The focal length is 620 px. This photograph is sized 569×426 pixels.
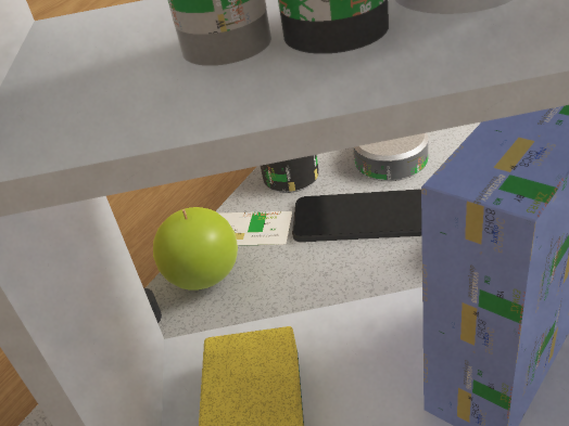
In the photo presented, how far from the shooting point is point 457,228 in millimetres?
326

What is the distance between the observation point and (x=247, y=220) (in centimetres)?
67.7

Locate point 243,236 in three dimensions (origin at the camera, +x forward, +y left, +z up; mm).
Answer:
(656, 43, -25)

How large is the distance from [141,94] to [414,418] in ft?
1.021

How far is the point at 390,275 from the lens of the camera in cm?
58.2

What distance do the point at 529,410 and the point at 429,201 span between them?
208mm

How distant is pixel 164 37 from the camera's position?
0.314 metres

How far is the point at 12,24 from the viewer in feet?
1.073

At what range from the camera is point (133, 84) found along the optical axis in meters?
0.276

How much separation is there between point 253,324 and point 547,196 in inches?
11.90

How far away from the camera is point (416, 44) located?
26.5 cm

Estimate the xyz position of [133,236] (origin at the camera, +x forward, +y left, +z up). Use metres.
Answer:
(1.022, 0.250, -0.039)

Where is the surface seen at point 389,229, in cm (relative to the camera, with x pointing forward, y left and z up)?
(62.1, -10.5, -1.6)

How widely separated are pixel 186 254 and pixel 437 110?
0.363m

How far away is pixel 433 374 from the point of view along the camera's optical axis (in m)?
0.417

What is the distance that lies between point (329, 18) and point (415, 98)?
0.058m

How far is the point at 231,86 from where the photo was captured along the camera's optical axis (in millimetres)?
260
